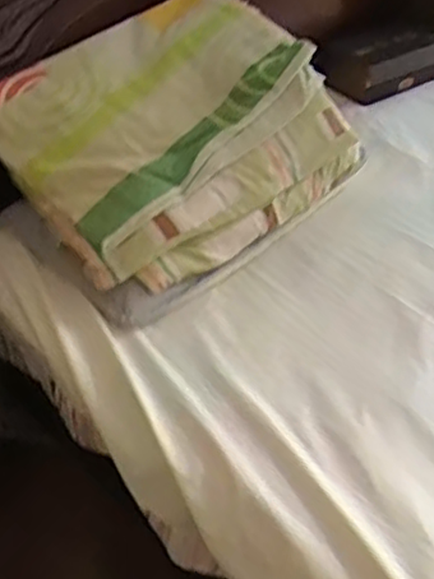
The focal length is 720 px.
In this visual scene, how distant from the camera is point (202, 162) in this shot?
4.406ft

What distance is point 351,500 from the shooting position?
100.5cm

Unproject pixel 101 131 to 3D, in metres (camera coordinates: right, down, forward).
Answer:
(-0.218, -0.299, 1.384)

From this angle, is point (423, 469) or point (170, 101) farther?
point (170, 101)

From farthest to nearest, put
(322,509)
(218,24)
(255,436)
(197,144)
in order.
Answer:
(218,24) > (197,144) > (255,436) > (322,509)

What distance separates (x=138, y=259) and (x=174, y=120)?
0.960 ft

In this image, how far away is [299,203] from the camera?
1.50 meters

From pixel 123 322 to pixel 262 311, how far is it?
0.871ft

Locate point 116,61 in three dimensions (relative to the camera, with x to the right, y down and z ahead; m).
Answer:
(-0.202, -0.463, 1.482)

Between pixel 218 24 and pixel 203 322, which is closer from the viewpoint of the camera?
pixel 203 322

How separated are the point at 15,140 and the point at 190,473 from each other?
28.41 inches

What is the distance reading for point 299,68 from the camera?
1414 mm

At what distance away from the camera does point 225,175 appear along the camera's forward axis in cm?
136.1

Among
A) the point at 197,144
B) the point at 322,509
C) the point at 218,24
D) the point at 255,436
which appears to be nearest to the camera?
the point at 322,509

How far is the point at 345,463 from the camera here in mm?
1057

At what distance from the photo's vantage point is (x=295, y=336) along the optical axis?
1.31 metres

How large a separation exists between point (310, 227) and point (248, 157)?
26.2cm

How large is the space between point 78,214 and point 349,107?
1007 mm

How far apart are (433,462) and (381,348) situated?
0.25 m

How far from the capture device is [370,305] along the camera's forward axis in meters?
1.37

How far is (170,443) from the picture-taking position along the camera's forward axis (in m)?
1.11

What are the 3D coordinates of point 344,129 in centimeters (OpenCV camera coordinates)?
(25.9, -32.7, 146.1)
